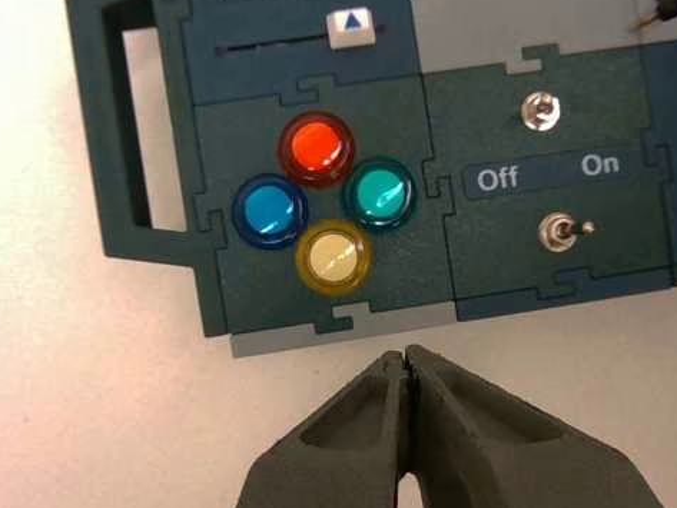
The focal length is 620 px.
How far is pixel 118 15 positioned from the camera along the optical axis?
10.93 inches

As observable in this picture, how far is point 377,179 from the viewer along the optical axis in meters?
0.261

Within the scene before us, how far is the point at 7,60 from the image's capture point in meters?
0.353

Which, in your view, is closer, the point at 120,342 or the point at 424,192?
the point at 424,192

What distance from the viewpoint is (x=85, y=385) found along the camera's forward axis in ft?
1.162

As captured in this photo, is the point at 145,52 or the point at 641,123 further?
the point at 145,52

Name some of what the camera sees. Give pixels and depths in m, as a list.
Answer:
- slider (348, 26): 0.255 m

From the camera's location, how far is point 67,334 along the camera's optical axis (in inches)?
13.94

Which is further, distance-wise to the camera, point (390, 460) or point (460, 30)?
point (460, 30)

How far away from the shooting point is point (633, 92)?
270 millimetres

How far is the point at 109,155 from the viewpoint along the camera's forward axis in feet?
0.881

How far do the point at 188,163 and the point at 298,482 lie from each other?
21.2 centimetres

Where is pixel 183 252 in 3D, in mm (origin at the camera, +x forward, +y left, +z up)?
(269, 66, 0)

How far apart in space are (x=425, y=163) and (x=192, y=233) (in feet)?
0.344

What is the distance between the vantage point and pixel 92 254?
354 mm

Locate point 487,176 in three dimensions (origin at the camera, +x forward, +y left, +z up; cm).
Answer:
(26.9, -6.5, 3.4)

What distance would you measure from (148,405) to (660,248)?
0.280 metres

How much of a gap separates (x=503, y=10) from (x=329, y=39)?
0.077 meters
